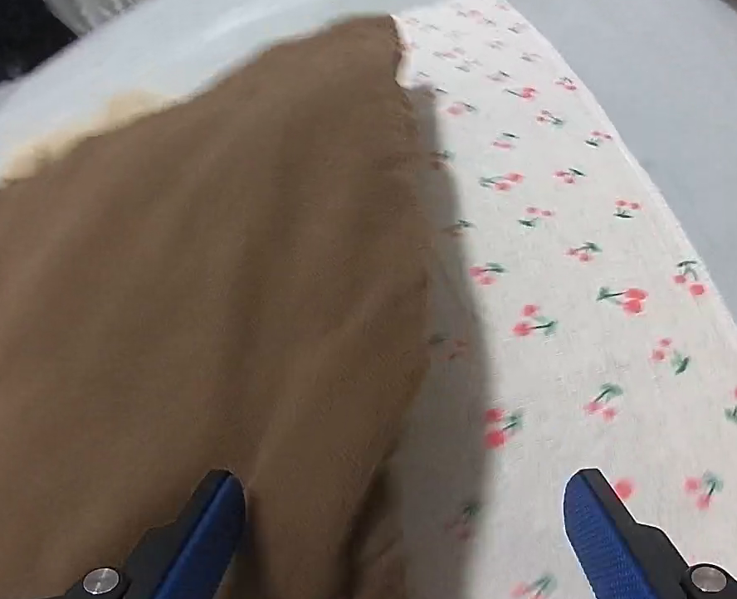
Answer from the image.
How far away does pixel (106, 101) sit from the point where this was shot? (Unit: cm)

57.8

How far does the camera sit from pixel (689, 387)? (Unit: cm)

14.3

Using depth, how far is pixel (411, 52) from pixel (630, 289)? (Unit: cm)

25.6

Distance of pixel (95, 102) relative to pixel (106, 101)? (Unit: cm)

4.3

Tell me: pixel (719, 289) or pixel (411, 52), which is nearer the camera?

pixel (719, 289)

